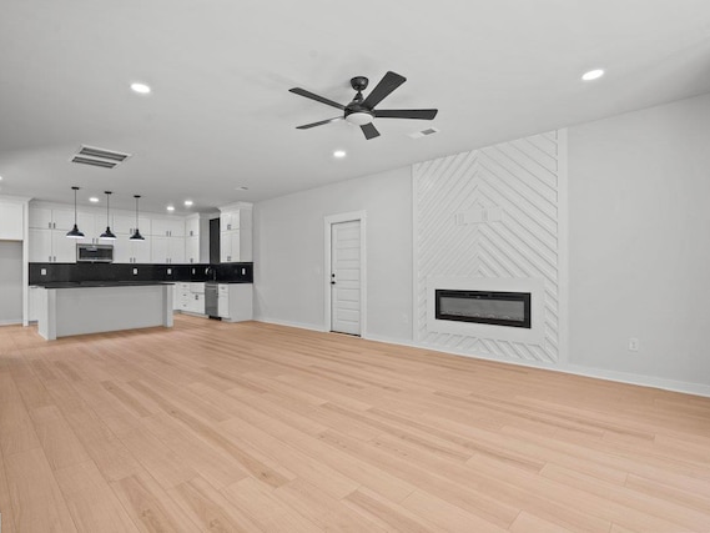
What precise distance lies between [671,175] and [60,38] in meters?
5.30

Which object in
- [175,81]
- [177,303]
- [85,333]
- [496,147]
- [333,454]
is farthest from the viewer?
[177,303]

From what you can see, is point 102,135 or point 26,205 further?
point 26,205

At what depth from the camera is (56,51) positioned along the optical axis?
2584 millimetres

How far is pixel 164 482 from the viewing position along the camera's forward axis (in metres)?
1.97

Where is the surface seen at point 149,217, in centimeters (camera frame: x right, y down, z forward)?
(-545, -128, 958)

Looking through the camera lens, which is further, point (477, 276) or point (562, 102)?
point (477, 276)

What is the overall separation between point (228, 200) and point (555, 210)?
641 centimetres

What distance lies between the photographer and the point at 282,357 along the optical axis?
16.1 ft

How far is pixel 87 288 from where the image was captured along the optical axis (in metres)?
6.47

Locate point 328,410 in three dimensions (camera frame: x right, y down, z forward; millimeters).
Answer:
(-222, 1187, 3071)

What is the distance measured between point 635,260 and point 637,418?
1.71m

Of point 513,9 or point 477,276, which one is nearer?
point 513,9

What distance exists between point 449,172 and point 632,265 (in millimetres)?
2413

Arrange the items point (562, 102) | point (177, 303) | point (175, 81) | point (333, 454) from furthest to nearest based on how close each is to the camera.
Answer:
point (177, 303)
point (562, 102)
point (175, 81)
point (333, 454)

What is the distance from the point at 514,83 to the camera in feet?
10.8

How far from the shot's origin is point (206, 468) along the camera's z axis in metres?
2.12

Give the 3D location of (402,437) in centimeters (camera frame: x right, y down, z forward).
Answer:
(32, 118, 259)

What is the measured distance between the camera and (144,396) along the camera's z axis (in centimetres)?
331

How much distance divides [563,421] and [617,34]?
111 inches

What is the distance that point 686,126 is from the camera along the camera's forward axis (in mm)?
3712

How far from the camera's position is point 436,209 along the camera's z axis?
5.46 m

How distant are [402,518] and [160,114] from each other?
3.98 m
